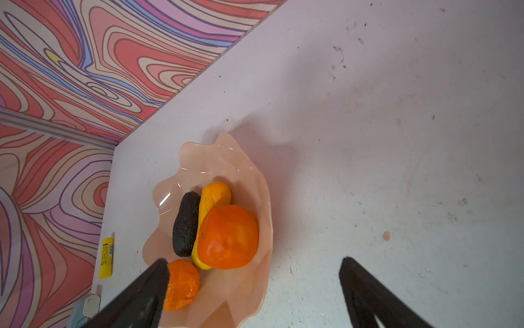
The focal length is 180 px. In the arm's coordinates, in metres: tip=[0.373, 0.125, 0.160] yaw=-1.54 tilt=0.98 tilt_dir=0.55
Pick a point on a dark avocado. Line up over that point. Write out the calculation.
Dark avocado: at (186, 222)
Where the gripper would land: (328, 248)
Gap right in the picture ~ -0.188 m
Gap up in the picture ~ 0.031 m
Picture right, in the arm's axes = (cos(yaw), sin(yaw)) = (cos(-1.54), sin(-1.54)) = (0.031, -1.000)
Picture up, in the arm's axes = (-sin(yaw), cos(yaw)) = (1.000, 0.031)
Move = gap right * picture right + gap up * picture up = -0.188 * (0.031, -1.000) + 0.031 * (1.000, 0.031) = (0.025, 0.189) m
Target = tip + move = (0.373, 0.125) + (0.025, 0.189) = (0.398, 0.314) m
Distance to move = sqrt(0.025**2 + 0.189**2) = 0.191 m
Already lined up (within 0.02 m)? 0.191 >= 0.02, so no
